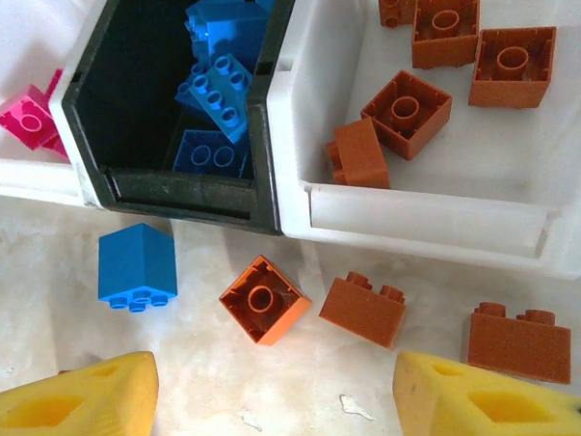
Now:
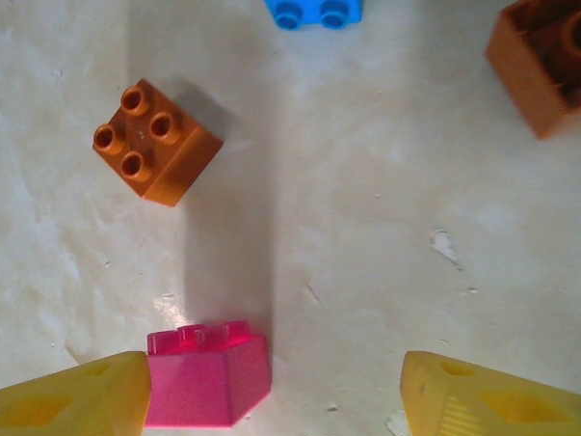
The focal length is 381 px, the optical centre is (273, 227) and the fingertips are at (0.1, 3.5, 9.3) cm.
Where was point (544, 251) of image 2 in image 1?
[296, 405]
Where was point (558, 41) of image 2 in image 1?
[248, 306]
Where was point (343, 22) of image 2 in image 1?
[168, 299]
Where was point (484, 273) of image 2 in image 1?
[271, 429]
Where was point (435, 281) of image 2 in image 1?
out of view
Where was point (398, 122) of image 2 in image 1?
[209, 350]
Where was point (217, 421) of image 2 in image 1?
out of view
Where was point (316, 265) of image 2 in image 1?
out of view
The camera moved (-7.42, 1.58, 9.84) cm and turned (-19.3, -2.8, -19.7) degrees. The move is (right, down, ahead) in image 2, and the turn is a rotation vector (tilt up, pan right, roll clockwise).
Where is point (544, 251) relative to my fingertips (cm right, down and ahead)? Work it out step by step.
Same point in image 1: (296, 405)
Lens distortion: small
With the camera's turn undone = (296, 405) rotated by (19.3, 2.8, 19.7) degrees = (276, 268)
Shift in x = 276 - 544 = -268 px
Pixels from centre = 276 - 273 = 3 px
Depth = (focal length * move right - pixels from centre * move ahead) / shift = (381 * (-7.42) - 3 * 9.84) / (-268) = (-2827.02 - 29.52) / (-268) = -2856.54 / (-268) = 10.7 cm
Right of the camera = (x - centre x) * depth / focal length = (544 - 273) * 10.7 / 381 = 7.6 cm
Down from the camera = (y - centre y) * depth / focal length = (251 - 227) * 10.7 / 381 = 0.7 cm
Offset = (right, down, depth) - fingertips = (7.6, 0.7, 10.7) - (0.1, 3.5, 9.3) = (7.5, -2.8, 1.4) cm
Between the fingers? no
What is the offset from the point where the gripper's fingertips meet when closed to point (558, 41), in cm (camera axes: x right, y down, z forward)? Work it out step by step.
Same point in image 1: (248, 306)
Lens distortion: small
With the camera's turn undone = (248, 306) rotated by (19.3, 2.8, 19.7) degrees = (264, 169)
Shift in x = 264 - 558 = -294 px
Pixels from centre = 264 - 273 = -9 px
Depth = (focal length * move right - pixels from centre * move ahead) / shift = (381 * (-7.42) - (-9) * 9.84) / (-294) = (-2827.02 - (-88.56)) / (-294) = -2738.46 / (-294) = 9.3 cm
Right of the camera = (x - centre x) * depth / focal length = (558 - 273) * 9.3 / 381 = 7.0 cm
Down from the camera = (y - centre y) * depth / focal length = (41 - 227) * 9.3 / 381 = -4.5 cm
Offset = (right, down, depth) - fingertips = (7.0, -4.5, 9.3) - (0.1, 3.5, 9.3) = (6.9, -8.0, 0.0) cm
Between the fingers? no
